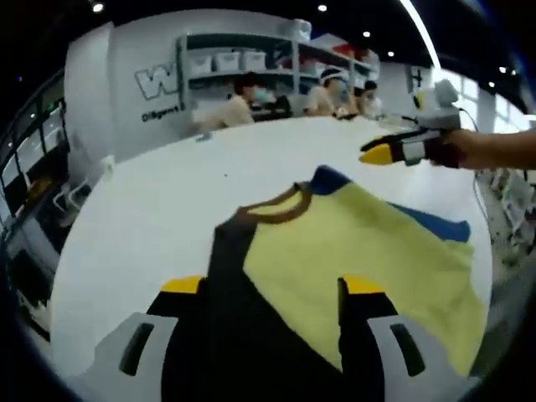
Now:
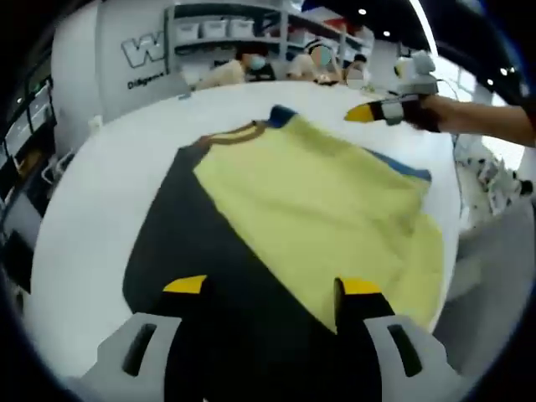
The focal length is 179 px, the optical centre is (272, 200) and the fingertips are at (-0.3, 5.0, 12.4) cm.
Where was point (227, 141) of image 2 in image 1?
[274, 218]
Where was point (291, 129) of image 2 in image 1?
[340, 197]
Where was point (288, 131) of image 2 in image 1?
[337, 200]
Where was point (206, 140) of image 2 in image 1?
[247, 214]
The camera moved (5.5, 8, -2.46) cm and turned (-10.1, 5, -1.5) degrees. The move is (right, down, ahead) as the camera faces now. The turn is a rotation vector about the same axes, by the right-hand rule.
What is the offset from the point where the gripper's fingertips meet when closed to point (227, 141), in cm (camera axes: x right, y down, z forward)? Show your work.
Match in image 1: (274, 218)
Lens distortion: too large to triangulate
Depth ≈ 28.8 cm
Right of the camera ≈ -7.7 cm
Down from the camera ≈ -10.2 cm
Offset = (right, down, depth) − fingertips = (-7.7, -10.2, 28.8) − (-0.3, 5.0, 12.4) = (-7.4, -15.2, 16.4) cm
Between the fingers? no
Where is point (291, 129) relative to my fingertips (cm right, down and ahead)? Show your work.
Match in image 1: (340, 197)
Lens distortion: too large to triangulate
Depth ≈ 30.7 cm
Right of the camera ≈ 3.6 cm
Down from the camera ≈ -13.0 cm
Offset = (right, down, depth) − fingertips = (3.6, -13.0, 30.7) − (-0.3, 5.0, 12.4) = (3.9, -18.0, 18.3) cm
Between the fingers? no
